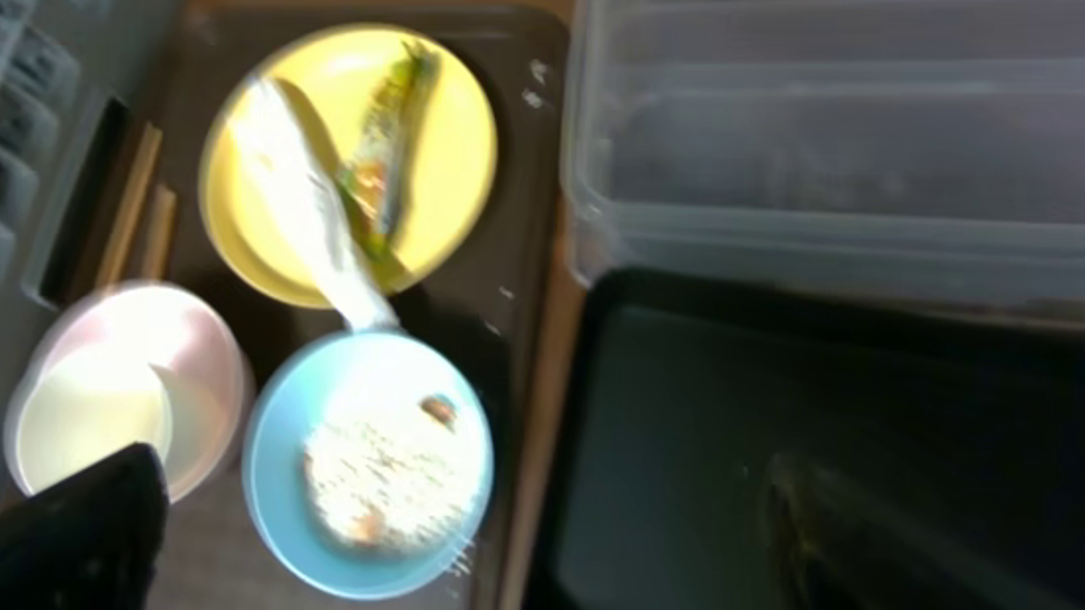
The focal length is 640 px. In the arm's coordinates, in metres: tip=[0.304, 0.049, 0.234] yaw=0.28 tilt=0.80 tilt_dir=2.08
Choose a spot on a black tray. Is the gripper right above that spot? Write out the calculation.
Black tray: pixel (738, 495)
Going straight down, the gripper lands at: (566, 499)
Offset right in the picture ≈ 0.082 m
Offset up in the picture ≈ 0.002 m
Picture right, in the arm's axes = (cos(yaw), sin(yaw)) = (cos(0.28), sin(0.28)) = (0.961, 0.276)
Picture up, in the arm's axes = (-sin(yaw), cos(yaw)) = (-0.276, 0.961)
Move = offset right * picture right + offset up * picture up = 0.082 * (0.961, 0.276) + 0.002 * (-0.276, 0.961) = (0.078, 0.025) m
Target = tip + move = (0.304, 0.049) + (0.078, 0.025) = (0.382, 0.074) m
Distance to move = sqrt(0.078^2 + 0.025^2) = 0.082 m
Lined up (within 0.02 m)? 0.082 >= 0.02, so no
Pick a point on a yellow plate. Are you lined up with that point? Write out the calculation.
Yellow plate: pixel (328, 69)
Going straight down, the gripper lands at: (566, 499)
Offset right in the picture ≈ -0.141 m
Offset up in the picture ≈ 0.266 m
Picture right, in the arm's axes = (cos(yaw), sin(yaw)) = (cos(0.28), sin(0.28)) = (0.961, 0.276)
Picture up, in the arm's axes = (-sin(yaw), cos(yaw)) = (-0.276, 0.961)
Move = offset right * picture right + offset up * picture up = -0.141 * (0.961, 0.276) + 0.266 * (-0.276, 0.961) = (-0.209, 0.217) m
Target = tip + move = (0.304, 0.049) + (-0.209, 0.217) = (0.095, 0.266) m
Distance to move = sqrt((-0.209)^2 + 0.217^2) = 0.301 m
Lined up (within 0.02 m)? 0.301 >= 0.02, so no
